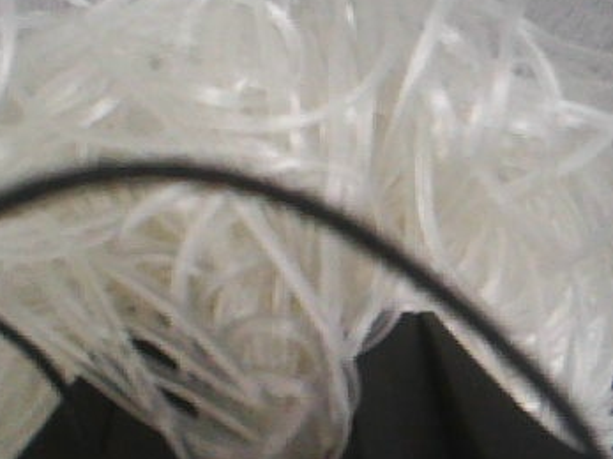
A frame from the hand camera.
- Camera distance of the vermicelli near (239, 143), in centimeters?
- Approximately 12.0 cm.
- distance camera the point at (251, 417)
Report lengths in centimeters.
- Approximately 9.7 cm.
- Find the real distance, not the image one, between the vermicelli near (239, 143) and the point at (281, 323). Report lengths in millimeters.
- Approximately 28 mm.
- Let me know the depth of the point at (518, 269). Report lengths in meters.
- Approximately 0.135 m.
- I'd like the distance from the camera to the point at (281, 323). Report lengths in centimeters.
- Approximately 10.5 cm.
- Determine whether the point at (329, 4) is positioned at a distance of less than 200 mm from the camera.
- Yes.
